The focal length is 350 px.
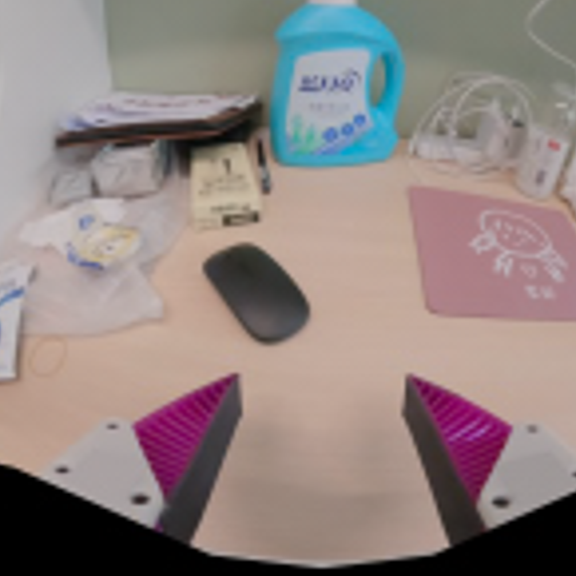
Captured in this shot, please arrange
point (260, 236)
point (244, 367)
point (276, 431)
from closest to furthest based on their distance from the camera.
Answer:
point (276, 431) < point (244, 367) < point (260, 236)

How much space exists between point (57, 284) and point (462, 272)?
1.346 ft

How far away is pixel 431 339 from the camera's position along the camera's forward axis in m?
0.27

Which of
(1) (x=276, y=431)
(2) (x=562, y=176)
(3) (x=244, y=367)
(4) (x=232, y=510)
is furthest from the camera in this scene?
(2) (x=562, y=176)

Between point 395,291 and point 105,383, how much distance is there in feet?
0.85

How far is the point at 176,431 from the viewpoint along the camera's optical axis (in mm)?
113

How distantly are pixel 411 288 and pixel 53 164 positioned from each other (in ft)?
1.68

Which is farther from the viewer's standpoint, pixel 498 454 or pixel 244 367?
pixel 244 367

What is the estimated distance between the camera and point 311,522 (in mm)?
178

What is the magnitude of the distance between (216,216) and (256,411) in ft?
0.68

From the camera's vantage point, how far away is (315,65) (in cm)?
34.4

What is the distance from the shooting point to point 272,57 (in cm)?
45.8

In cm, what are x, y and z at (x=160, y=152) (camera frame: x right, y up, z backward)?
(-16.5, 16.6, -39.6)

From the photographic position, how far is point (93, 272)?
11.60 inches

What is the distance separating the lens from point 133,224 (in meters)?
0.33

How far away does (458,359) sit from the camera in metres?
0.25

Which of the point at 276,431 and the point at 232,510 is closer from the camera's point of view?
the point at 232,510

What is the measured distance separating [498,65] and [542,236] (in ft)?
0.95

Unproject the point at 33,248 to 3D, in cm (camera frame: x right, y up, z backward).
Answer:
(-31.2, 3.8, -33.4)

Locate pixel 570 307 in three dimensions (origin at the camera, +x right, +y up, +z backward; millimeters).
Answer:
(293, -30, -275)

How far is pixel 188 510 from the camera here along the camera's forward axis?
0.275ft

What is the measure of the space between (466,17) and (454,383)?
0.51 metres

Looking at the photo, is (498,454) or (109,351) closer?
(498,454)
